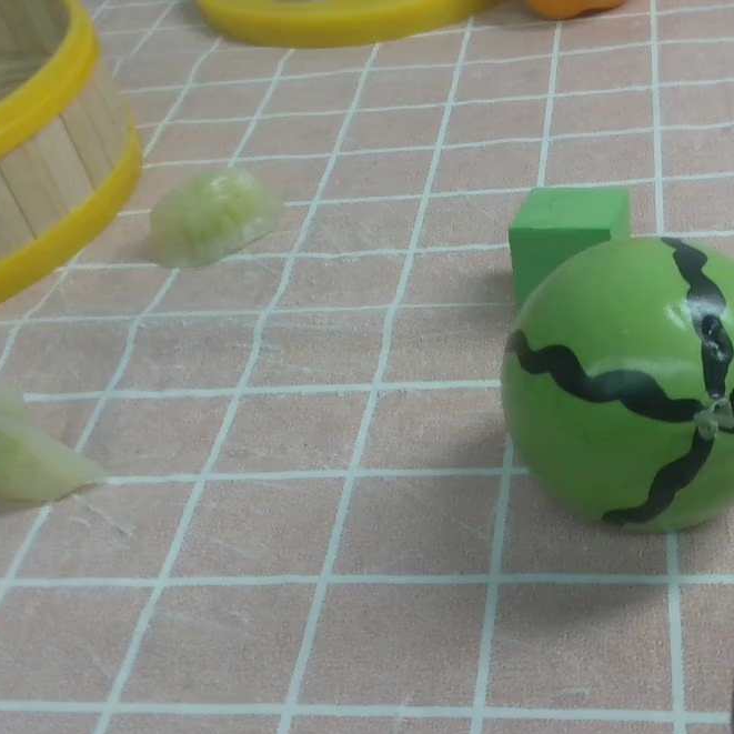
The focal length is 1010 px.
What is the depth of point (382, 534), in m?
0.29
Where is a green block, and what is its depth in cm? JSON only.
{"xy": [567, 229], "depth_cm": 32.5}
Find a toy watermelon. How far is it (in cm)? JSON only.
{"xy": [650, 384], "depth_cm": 22.8}
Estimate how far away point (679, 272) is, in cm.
23.9
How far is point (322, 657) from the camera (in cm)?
26.5
